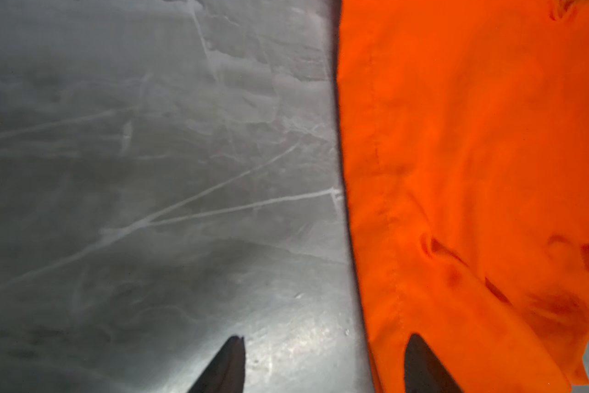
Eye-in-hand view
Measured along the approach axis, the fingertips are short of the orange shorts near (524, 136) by 156 mm.
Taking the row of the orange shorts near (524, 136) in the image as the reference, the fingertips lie below it.
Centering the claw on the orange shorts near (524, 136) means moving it 152 mm to the right and 9 mm up.
